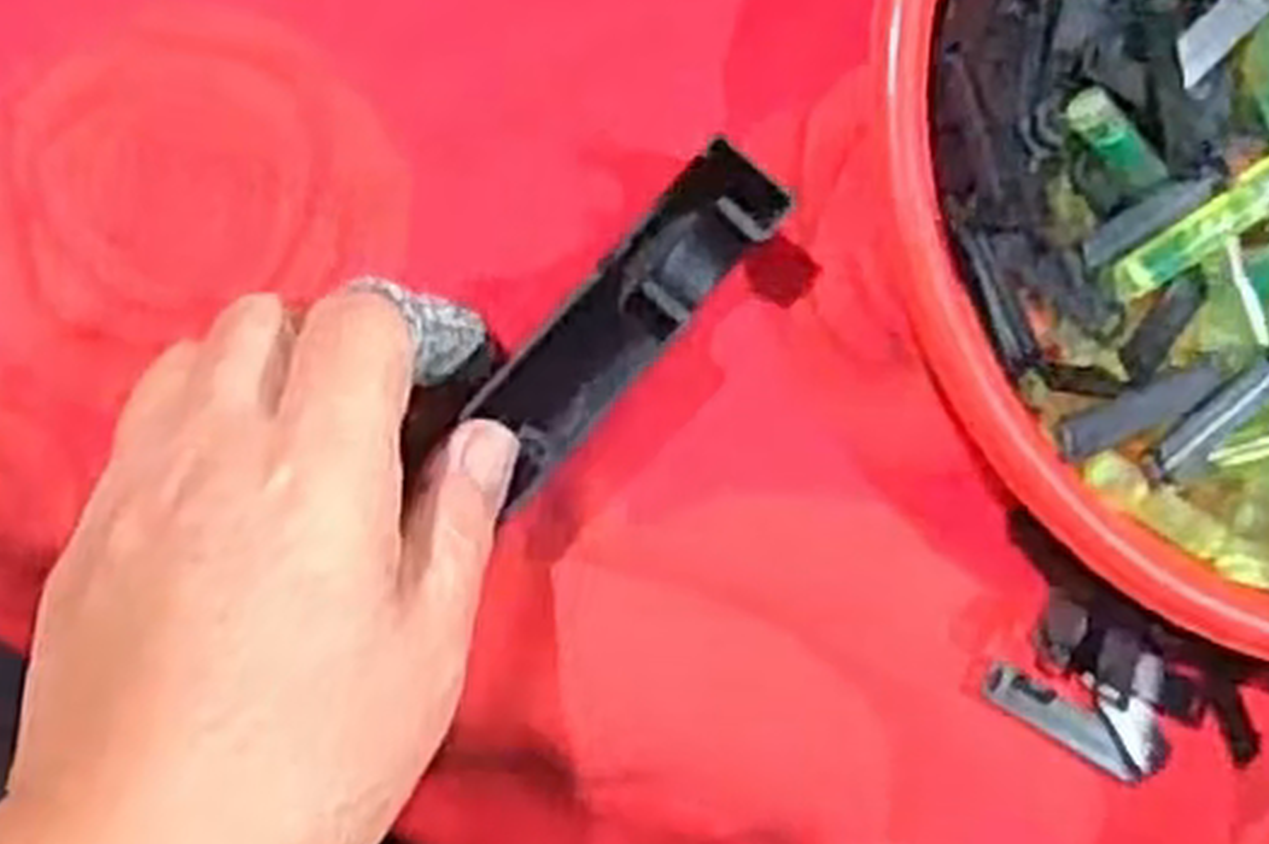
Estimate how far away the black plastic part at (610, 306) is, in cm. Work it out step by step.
Edges: (790, 196), (508, 505)
Actual size ≈ 9.4 cm
Size in the image = √((790 - 508)² + (505 - 196)²) = 418 px
Focal length ≈ 1610 px
Depth = focal length · actual size / size in the image = 1610 · 9.4 / 418 = 36.2 cm
